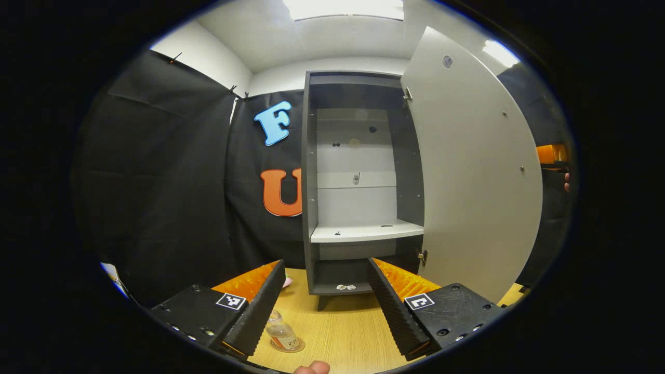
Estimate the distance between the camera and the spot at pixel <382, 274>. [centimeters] 10.9 centimetres
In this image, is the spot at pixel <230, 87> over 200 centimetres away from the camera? No
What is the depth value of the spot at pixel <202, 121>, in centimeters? 69.7 centimetres
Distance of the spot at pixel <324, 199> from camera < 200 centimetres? Yes
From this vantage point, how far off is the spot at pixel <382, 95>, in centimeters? 56.1 centimetres
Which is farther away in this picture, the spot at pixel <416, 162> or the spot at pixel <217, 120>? The spot at pixel <217, 120>
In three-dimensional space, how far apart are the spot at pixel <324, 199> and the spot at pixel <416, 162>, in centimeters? 39.9 centimetres
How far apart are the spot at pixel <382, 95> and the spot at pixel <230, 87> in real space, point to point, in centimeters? 110.5 centimetres
